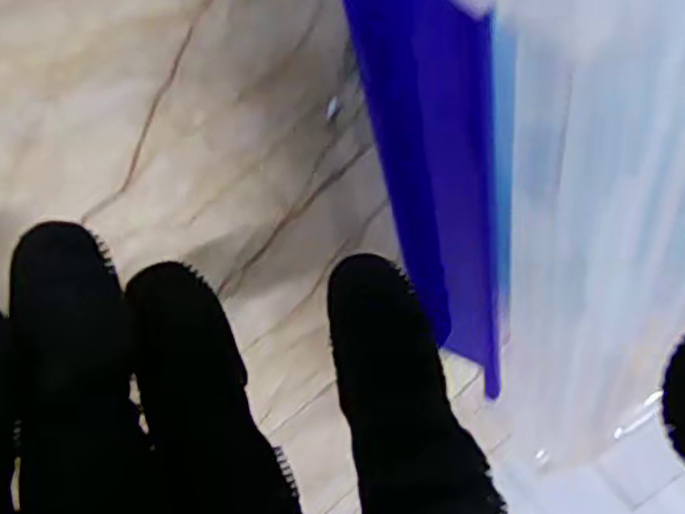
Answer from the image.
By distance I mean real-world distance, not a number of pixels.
1. Between point x=145, y=220 and point x=316, y=430, what's the distance?
~152 mm.
2. Between point x=7, y=149 and point x=44, y=3, what's the distance?
~30 mm.
3. Between point x=205, y=266 and point x=437, y=500, what's the distance?
~100 mm.
